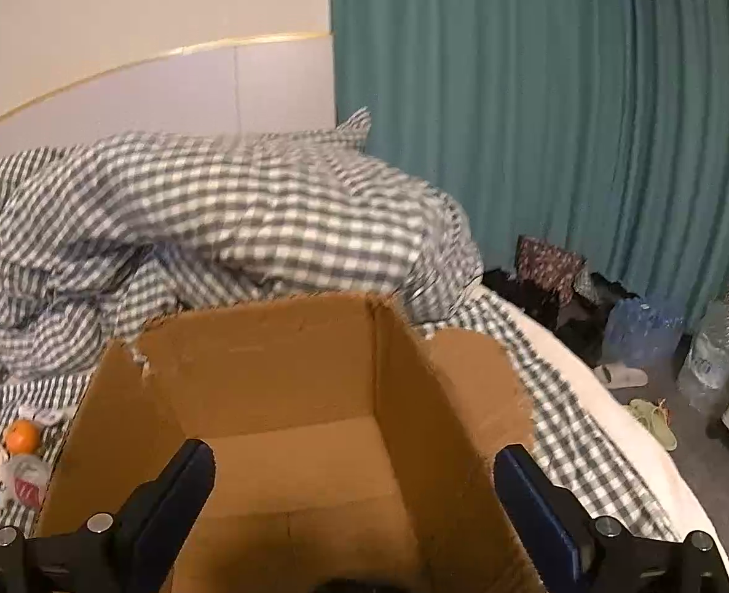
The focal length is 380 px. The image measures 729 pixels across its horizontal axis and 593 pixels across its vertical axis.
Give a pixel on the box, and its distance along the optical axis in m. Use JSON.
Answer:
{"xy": [264, 370], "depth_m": 0.342}

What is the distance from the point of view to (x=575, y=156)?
5.399 ft

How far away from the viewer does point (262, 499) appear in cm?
29.9

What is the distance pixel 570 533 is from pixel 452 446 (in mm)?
146

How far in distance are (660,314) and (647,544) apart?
174.6 centimetres

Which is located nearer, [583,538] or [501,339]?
[583,538]

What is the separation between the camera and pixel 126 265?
1.519 ft

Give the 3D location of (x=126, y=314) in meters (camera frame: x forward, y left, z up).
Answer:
(0.466, 0.338, -0.017)

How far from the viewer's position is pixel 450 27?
4.003 feet

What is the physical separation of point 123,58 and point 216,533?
140.9 cm

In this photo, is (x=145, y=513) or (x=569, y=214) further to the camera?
(x=569, y=214)

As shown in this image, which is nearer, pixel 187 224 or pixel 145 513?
pixel 145 513

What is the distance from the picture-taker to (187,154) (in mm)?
348

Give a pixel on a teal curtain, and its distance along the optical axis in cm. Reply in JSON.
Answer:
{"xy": [552, 111], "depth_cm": 150.5}

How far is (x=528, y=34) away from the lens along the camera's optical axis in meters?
1.28

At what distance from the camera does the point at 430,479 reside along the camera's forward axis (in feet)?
0.78

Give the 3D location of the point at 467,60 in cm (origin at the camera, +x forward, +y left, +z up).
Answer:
(131.0, -42.1, 98.4)

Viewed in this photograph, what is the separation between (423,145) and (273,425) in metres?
1.35

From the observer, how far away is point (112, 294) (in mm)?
473
